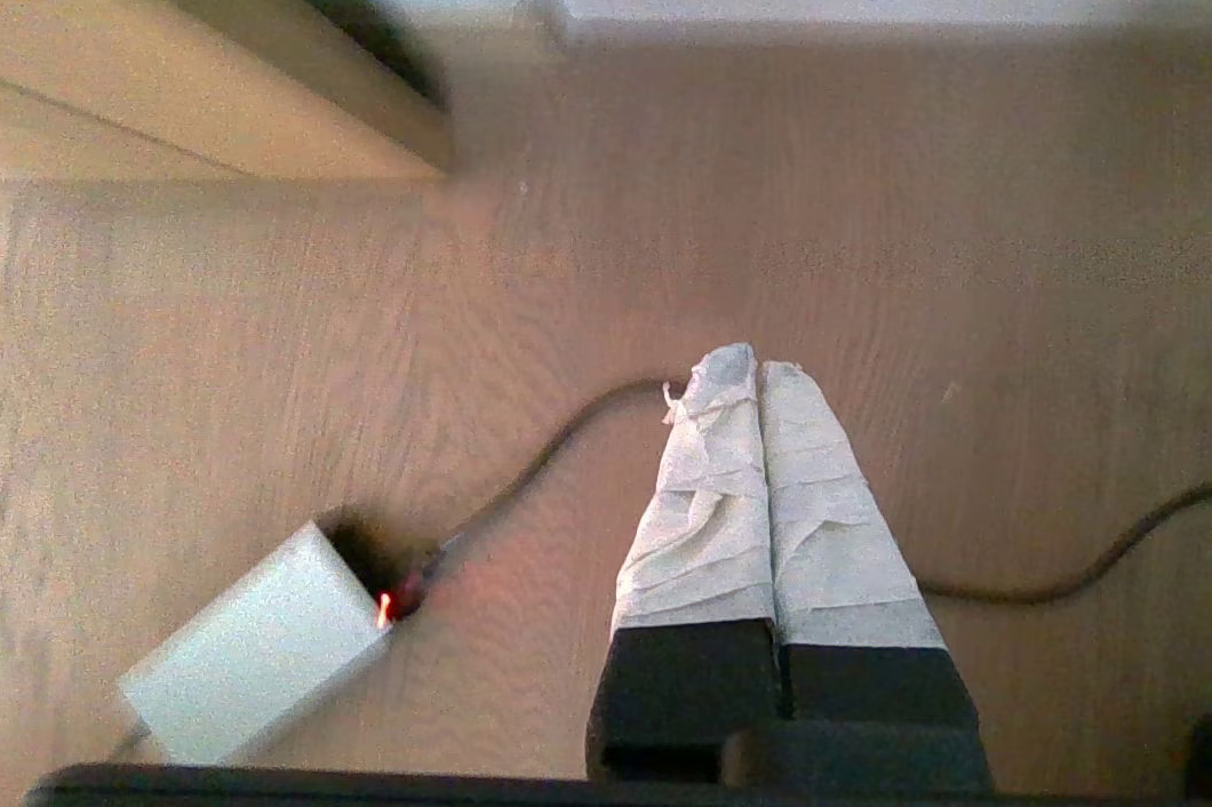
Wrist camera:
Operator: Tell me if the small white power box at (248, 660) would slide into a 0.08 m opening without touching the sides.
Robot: nope
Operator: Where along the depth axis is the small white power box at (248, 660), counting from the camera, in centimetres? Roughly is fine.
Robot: roughly 57 cm
